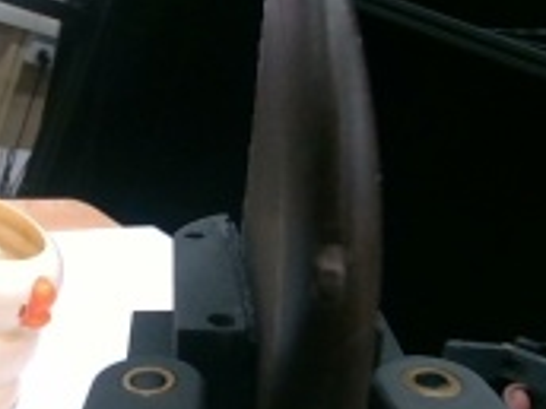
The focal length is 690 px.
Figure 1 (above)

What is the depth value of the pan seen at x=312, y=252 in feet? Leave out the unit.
0.2
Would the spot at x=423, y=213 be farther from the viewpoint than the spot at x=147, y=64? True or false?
False
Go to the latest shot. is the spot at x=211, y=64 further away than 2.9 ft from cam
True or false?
True
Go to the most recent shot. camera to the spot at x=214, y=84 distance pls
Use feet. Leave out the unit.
4.9
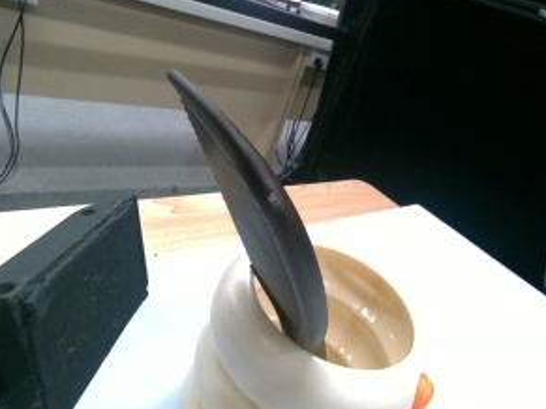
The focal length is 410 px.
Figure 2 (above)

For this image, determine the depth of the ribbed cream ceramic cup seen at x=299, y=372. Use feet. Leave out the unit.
0.5
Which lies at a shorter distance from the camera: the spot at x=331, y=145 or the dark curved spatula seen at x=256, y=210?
dark curved spatula seen at x=256, y=210
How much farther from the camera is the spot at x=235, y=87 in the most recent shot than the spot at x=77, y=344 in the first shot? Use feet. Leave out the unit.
4.1
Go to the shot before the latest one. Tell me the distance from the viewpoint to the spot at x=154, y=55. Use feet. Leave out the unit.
5.1
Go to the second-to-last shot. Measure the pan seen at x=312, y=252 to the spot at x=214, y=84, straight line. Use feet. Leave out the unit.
4.8
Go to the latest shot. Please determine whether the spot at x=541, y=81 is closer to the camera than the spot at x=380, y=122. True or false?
True
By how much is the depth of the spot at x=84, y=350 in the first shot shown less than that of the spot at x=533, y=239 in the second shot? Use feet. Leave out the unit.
2.1
